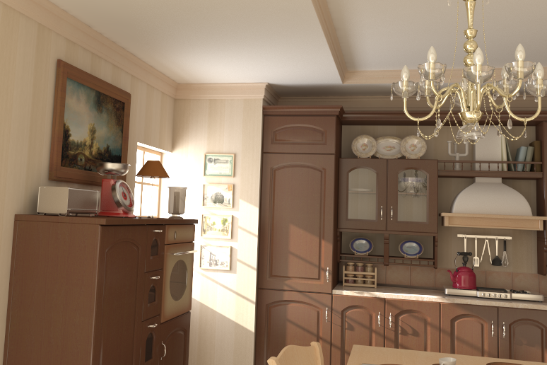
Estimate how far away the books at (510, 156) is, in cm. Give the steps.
Edges: (507, 139), (512, 171)
Physical size ~ 26.9 cm
Size in pixels = sqrt((512 - 507)**2 + (171 - 139)**2) = 32 px
Focal length ~ 630 px
Distance = focal length * physical size / size in pixels = 630 * 26.9 / 32 = 529.6 cm
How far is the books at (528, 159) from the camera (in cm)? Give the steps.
Edges: (531, 145), (526, 171)
Physical size ~ 21.6 cm
Size in pixels = sqrt((531 - 526)**2 + (171 - 145)**2) = 26 px
Distance = focal length * physical size / size in pixels = 630 * 21.6 / 26 = 523.4 cm
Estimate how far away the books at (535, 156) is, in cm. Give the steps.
Edges: (535, 140), (536, 171)
Physical size ~ 25.4 cm
Size in pixels = sqrt((536 - 535)**2 + (171 - 140)**2) = 31 px
Distance = focal length * physical size / size in pixels = 630 * 25.4 / 31 = 516.2 cm
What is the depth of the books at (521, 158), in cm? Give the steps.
Edges: (522, 146), (517, 171)
Physical size ~ 21.0 cm
Size in pixels = sqrt((522 - 517)**2 + (171 - 146)**2) = 25 px
Distance = focal length * physical size / size in pixels = 630 * 21.0 / 25 = 529.2 cm
